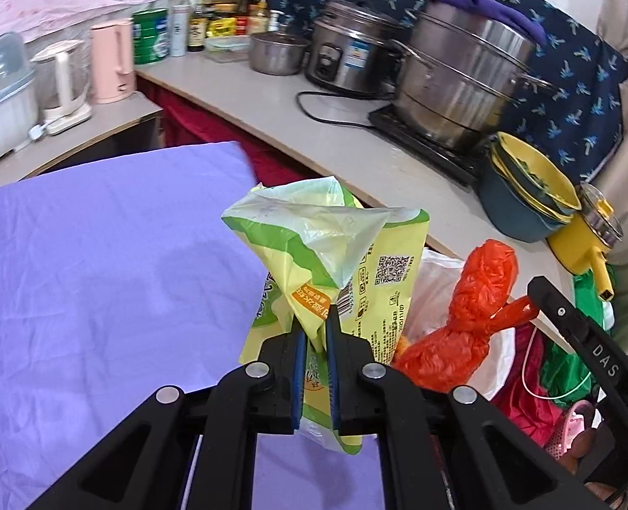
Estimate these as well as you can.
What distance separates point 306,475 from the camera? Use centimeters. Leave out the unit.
23.8
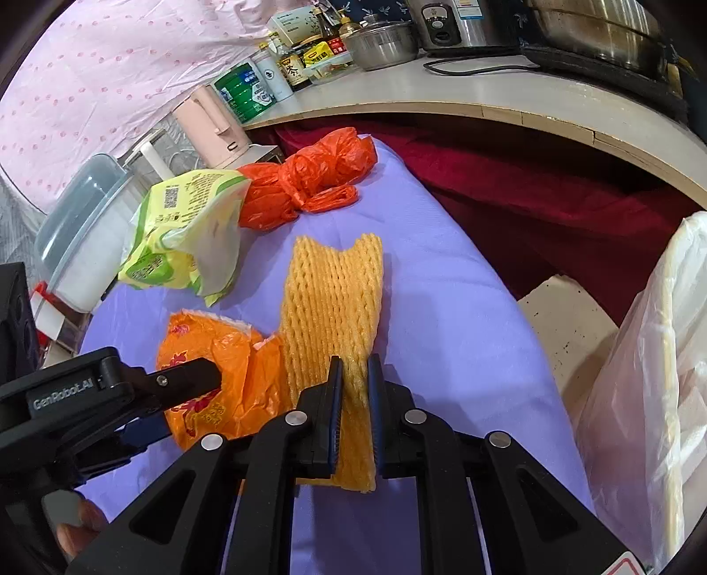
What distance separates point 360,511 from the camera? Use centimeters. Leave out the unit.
9.8
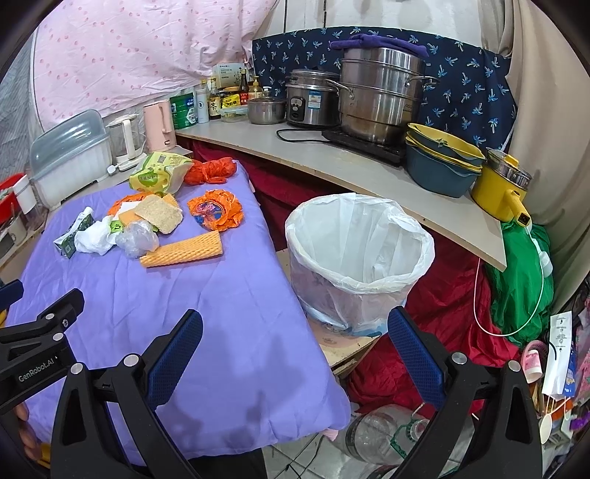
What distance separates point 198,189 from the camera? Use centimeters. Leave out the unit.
51.4
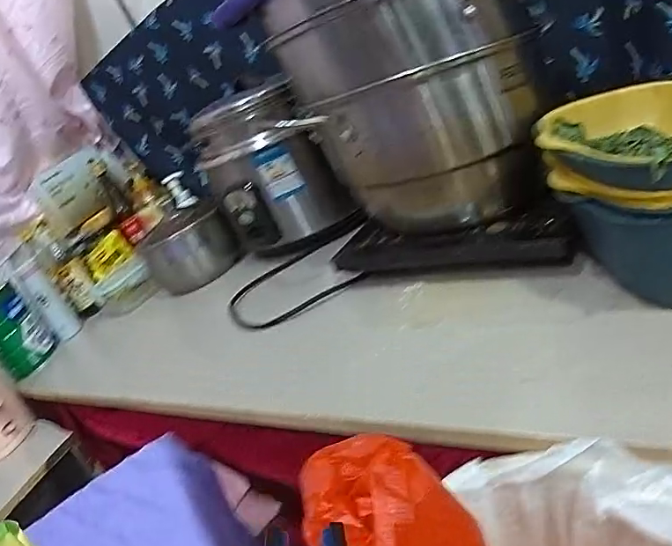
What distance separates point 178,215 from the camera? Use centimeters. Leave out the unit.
93.2
